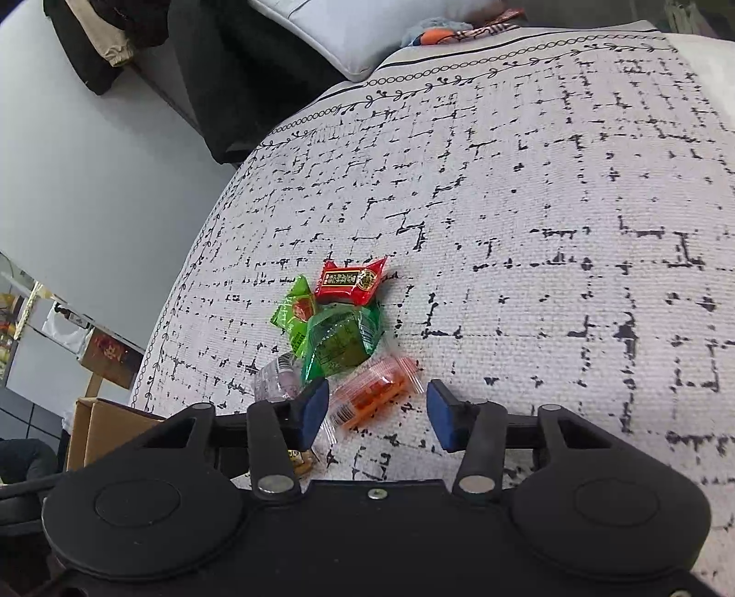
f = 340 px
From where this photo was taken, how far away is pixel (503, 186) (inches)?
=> 7.9 inches
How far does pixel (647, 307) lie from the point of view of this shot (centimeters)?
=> 11.8 centimeters
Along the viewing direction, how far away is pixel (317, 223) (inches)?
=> 11.8 inches
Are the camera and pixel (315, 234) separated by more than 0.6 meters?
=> No
